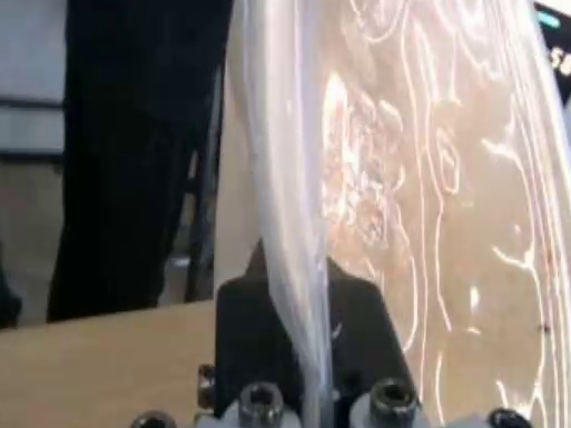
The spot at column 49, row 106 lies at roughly 2.611 m from the camera.
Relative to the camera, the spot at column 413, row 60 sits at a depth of 0.189 m.
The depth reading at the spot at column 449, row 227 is 0.184 m.
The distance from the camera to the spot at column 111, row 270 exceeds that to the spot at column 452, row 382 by 0.888 m.
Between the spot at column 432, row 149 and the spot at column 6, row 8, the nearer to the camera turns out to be the spot at column 432, row 149.
